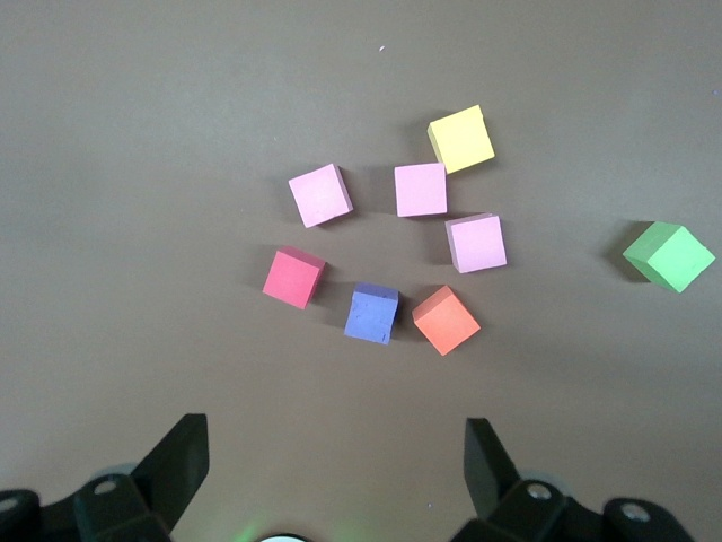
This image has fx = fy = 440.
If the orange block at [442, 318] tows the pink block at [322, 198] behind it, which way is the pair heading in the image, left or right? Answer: right
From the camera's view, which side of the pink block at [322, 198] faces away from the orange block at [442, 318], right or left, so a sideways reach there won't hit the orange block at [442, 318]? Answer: left
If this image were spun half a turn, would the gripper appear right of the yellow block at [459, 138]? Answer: yes
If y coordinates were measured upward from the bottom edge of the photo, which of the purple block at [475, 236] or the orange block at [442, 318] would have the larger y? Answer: the purple block
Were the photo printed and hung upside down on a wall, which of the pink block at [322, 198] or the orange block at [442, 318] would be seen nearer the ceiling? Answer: the orange block
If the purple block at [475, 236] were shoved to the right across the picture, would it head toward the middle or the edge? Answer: the edge
